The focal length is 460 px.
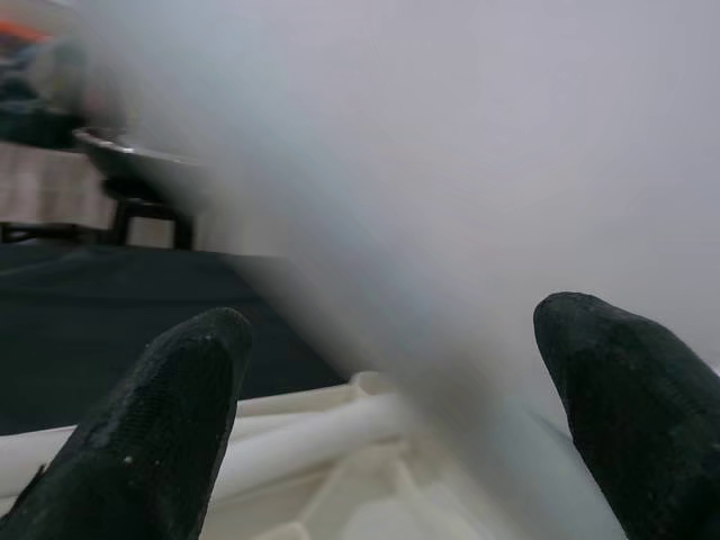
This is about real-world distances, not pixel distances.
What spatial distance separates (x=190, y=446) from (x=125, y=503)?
12mm

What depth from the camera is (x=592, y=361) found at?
78mm

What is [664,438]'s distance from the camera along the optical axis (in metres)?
0.06

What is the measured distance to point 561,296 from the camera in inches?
3.92

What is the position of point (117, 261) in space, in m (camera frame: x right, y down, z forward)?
(-0.397, -0.012, 0.732)

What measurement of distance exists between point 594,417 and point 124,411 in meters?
0.07

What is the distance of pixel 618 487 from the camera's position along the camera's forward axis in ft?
0.23

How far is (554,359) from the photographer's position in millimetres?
90

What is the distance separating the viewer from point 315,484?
0.34 m

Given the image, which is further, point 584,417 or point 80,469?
point 584,417

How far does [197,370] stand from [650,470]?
6.8 cm

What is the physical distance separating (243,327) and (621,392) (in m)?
0.07

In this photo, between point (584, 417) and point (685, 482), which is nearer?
point (685, 482)

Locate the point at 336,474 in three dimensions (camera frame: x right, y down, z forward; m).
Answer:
(-0.021, 0.161, 0.358)

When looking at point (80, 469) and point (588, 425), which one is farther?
point (588, 425)

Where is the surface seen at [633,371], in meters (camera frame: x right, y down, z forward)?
(0.041, 0.015, 0.068)

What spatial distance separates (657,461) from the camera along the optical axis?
0.06 meters

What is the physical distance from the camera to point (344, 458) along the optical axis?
362 millimetres

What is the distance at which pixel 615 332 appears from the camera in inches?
2.96
